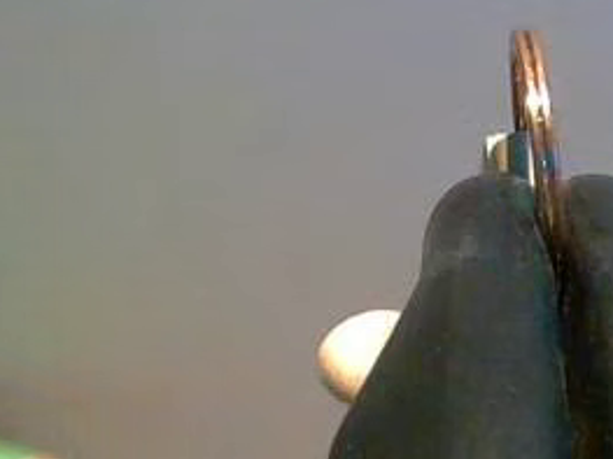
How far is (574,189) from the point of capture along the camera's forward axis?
0.285 ft

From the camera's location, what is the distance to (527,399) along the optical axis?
0.202 ft

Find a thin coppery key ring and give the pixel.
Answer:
(530, 108)

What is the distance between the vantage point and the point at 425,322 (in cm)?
6.9

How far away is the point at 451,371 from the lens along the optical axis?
64 millimetres

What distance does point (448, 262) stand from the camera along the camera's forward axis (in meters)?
0.076

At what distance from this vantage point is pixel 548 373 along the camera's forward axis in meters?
0.064

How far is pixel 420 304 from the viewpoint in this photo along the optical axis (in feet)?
0.238

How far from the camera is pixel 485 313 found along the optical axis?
0.068 metres

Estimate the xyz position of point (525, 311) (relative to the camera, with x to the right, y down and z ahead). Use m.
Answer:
(0.016, 0.006, 0.069)
